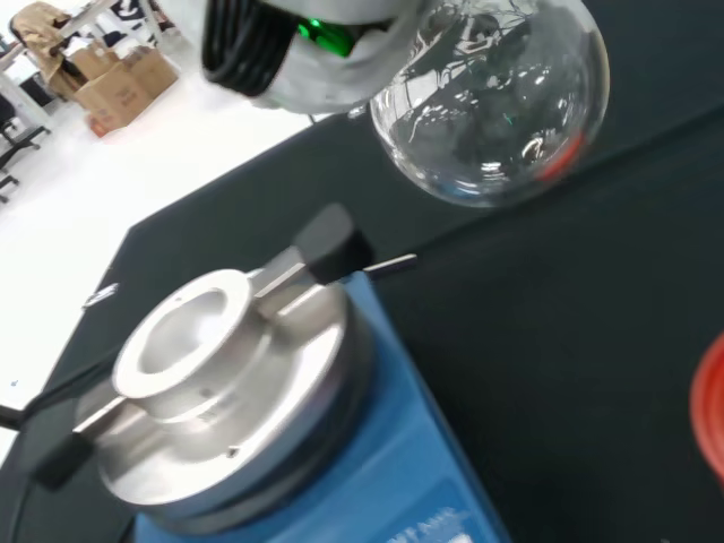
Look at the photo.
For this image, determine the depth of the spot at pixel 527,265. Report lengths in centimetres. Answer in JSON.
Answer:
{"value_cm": 41.2}
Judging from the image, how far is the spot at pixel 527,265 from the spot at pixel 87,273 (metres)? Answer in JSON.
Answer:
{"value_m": 3.267}
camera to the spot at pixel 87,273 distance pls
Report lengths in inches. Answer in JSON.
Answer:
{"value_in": 131.8}
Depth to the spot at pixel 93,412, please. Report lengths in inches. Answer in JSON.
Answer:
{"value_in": 12.7}
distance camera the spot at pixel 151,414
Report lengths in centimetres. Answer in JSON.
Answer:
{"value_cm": 31.2}
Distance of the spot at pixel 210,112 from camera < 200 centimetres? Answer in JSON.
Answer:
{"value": false}
